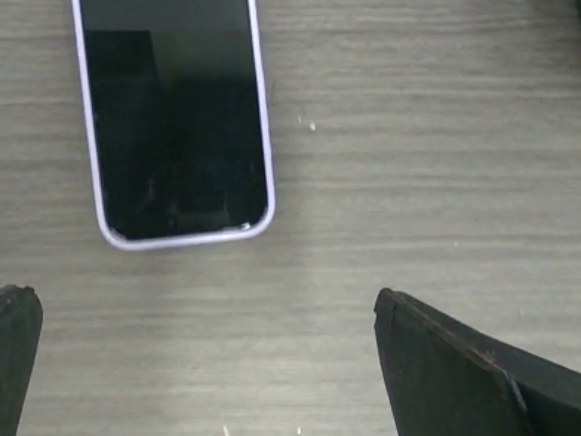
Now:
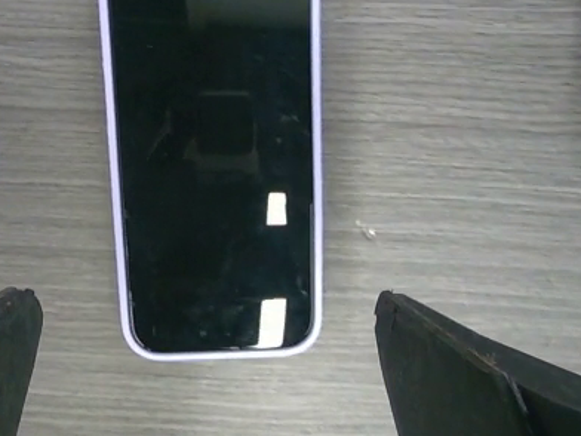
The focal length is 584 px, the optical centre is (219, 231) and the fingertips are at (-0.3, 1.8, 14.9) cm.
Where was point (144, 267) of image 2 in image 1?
[116, 164]
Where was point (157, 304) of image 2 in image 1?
[129, 197]
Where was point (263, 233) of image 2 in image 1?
[218, 126]
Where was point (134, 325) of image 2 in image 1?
[109, 219]
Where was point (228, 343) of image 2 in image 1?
[195, 229]
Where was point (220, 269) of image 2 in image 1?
[182, 157]
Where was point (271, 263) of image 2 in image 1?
[227, 152]
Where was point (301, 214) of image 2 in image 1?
[249, 108]
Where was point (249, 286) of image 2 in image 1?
[209, 176]
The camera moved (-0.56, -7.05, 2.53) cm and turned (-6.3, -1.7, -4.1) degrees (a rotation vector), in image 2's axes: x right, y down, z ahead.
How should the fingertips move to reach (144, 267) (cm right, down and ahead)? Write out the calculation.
In image 1: (116, 164)
Lens distortion: small
Corrected for the turn = (116, 164) rotated by (6.3, 1.7, 4.1) degrees = (139, 92)
Shift in y = 92 - 267 = -175 px
Pixels from centre = 92 - 231 = -139 px
Depth = (focal length × move down - pixels from centre × move ahead) / shift = (584 × (-7.05) - (-139) × 2.53) / (-175) = (-4117.2 - (-351.67)) / (-175) = -3765.53 / (-175) = 21.5 cm
Right of the camera = (x - centre x) × depth / focal length = (144 - 219) × 21.5 / 584 = -2.8 cm
Down from the camera = (y - centre y) × depth / focal length = (267 - 231) × 21.5 / 584 = 1.3 cm
Offset = (right, down, depth) - fingertips = (-2.8, 1.3, 21.5) - (-0.3, 1.8, 14.9) = (-2.5, -0.5, 6.6) cm
Between the fingers? no
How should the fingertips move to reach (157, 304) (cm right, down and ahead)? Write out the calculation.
In image 1: (129, 197)
Lens distortion: small
Corrected for the turn = (129, 197) rotated by (6.3, 1.7, 4.1) degrees = (151, 126)
Shift in y = 126 - 304 = -178 px
Pixels from centre = 126 - 231 = -105 px
Depth = (focal length × move down - pixels from centre × move ahead) / shift = (584 × (-7.05) - (-105) × 2.53) / (-178) = (-4117.2 - (-265.65)) / (-178) = -3851.55 / (-178) = 21.6 cm
Right of the camera = (x - centre x) × depth / focal length = (157 - 219) × 21.6 / 584 = -2.3 cm
Down from the camera = (y - centre y) × depth / focal length = (304 - 231) × 21.6 / 584 = 2.7 cm
Offset = (right, down, depth) - fingertips = (-2.3, 2.7, 21.6) - (-0.3, 1.8, 14.9) = (-2.0, 0.9, 6.7) cm
Between the fingers? no
